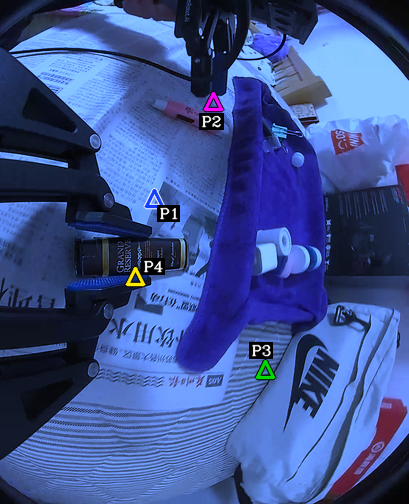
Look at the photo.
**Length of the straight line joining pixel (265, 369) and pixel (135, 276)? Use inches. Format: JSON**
{"estimate_in": 8.8}

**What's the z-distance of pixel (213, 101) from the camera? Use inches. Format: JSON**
{"estimate_in": 7.2}

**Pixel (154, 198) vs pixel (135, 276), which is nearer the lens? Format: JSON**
{"estimate": "pixel (135, 276)"}

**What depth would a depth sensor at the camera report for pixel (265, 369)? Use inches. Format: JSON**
{"estimate_in": 8.7}

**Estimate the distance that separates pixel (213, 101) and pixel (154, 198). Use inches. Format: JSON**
{"estimate_in": 6.5}

